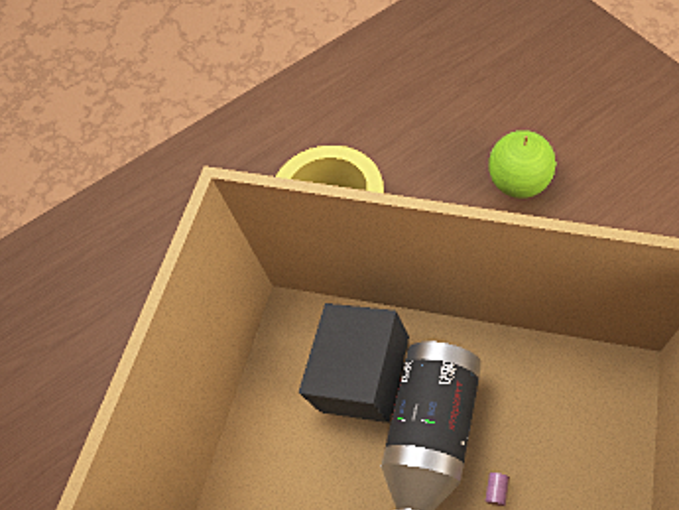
Query: How far is the bottle at (430, 432) from where the picture was taken (inches)? Answer in JSON.
Result: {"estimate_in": 18.1}
Query: Quick one: depth of the point at (44, 258) (inches)? Answer in JSON.
Result: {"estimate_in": 26.7}
Query: how far past the box at (355, 363) is the point at (367, 134), depth-wise
(Unit: inches) Answer in JSON.
Result: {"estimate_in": 7.6}
Query: Tell me how far into the scene the point at (520, 264) sits, measured from the camera. (Unit: inches) Answer in JSON.
Result: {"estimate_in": 18.2}
